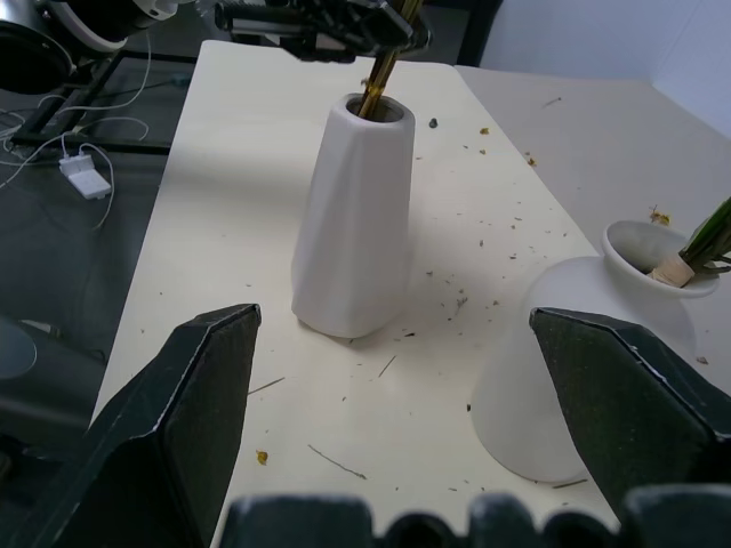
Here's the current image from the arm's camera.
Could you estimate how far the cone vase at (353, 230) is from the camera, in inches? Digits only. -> 9.8
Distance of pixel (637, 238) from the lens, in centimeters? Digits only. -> 19.6
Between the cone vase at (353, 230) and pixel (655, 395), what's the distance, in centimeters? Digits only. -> 19.4
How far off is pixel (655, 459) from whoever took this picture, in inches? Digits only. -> 2.6
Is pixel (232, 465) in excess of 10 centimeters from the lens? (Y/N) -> N
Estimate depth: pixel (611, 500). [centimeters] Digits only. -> 7.5
